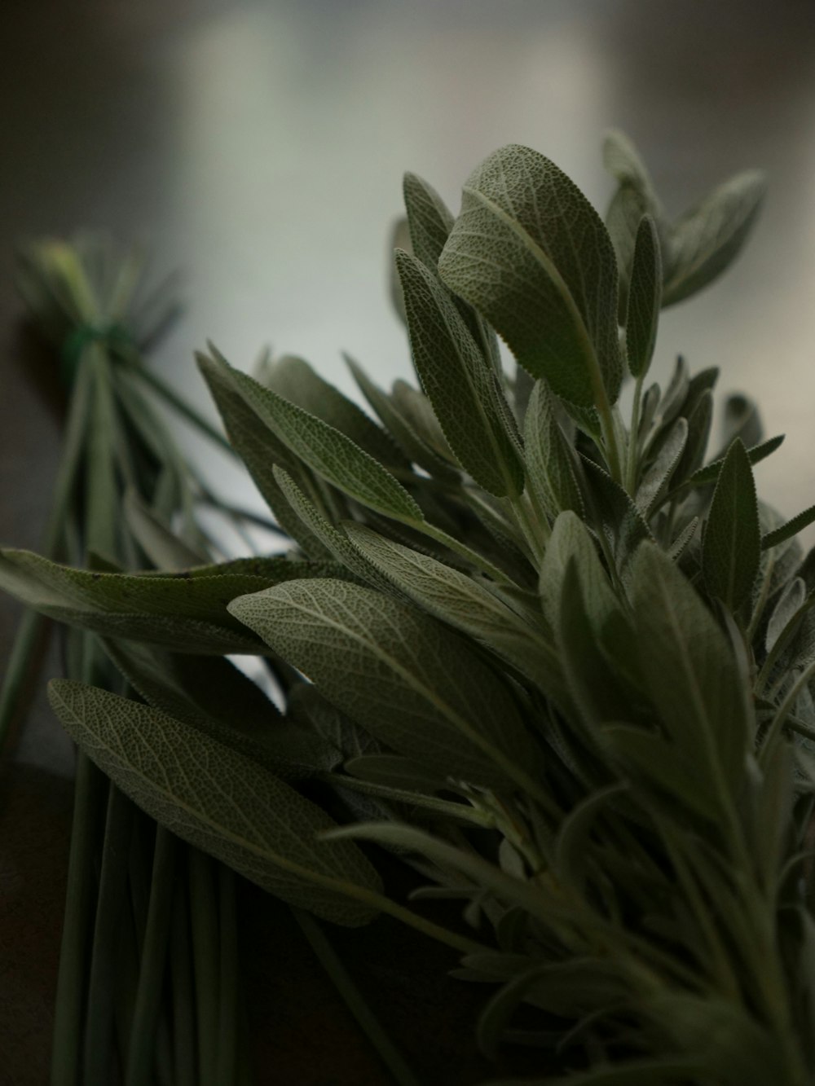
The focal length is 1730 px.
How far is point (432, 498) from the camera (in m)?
0.347
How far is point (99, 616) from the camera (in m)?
0.307
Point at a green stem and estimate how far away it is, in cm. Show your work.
Position in the image: (634, 437)
Edge pixels: (632, 496), (640, 374)
Size in the image = √((640 − 632)² + (496 − 374)²) = 122 px
Physical size ≈ 2.1 cm
Depth = focal length × physical size ÷ size in the image = 1730 × 2.1 ÷ 122 = 29.8 cm
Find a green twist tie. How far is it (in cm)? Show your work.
Position in the image: (83, 341)
Edge pixels: (60, 365), (121, 325)
Size in the image = √((121 − 60)² + (365 − 325)²) = 73 px
Physical size ≈ 2.0 cm
Depth = focal length × physical size ÷ size in the image = 1730 × 2.0 ÷ 73 = 47.4 cm
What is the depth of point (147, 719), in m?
0.294
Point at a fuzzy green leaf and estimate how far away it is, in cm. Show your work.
Position in the image: (218, 801)
Edge pixels: (49, 687), (372, 912)
Size in the image = √((372 − 49)² + (912 − 687)²) = 394 px
Physical size ≈ 6.5 cm
Depth = focal length × physical size ÷ size in the image = 1730 × 6.5 ÷ 394 = 28.5 cm
